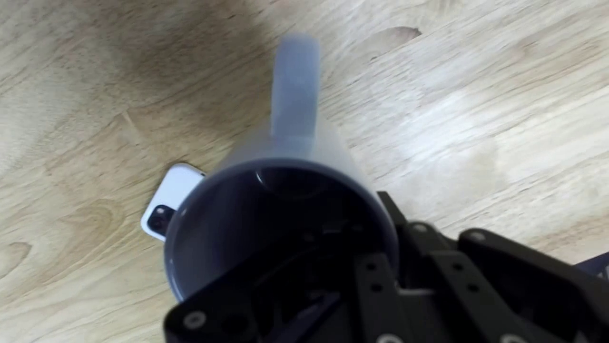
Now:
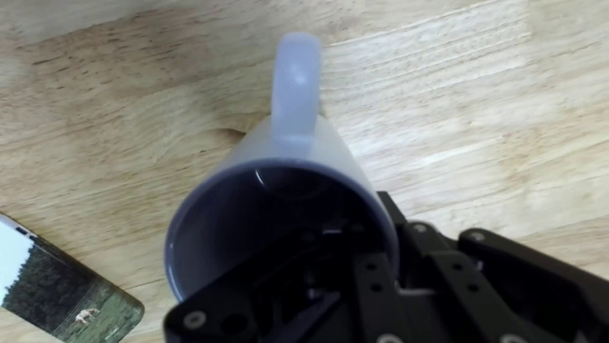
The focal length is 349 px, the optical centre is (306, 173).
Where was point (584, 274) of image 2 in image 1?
on the gripper
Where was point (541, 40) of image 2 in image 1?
out of view
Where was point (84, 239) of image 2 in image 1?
hidden
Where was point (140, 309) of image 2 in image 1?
hidden
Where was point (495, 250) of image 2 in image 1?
on the gripper
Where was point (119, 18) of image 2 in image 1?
out of view
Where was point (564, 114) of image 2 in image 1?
out of view
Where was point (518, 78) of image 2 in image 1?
out of view
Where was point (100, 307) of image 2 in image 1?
hidden
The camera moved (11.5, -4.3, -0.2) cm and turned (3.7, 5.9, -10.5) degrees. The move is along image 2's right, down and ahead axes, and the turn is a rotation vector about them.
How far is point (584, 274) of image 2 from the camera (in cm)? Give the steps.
In image 1: it moves with the camera, so can't triangulate
Estimated depth ≈ 10.1 cm
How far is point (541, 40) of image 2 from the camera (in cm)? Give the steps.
In image 1: out of view, so can't triangulate
Estimated depth ≈ 25.7 cm
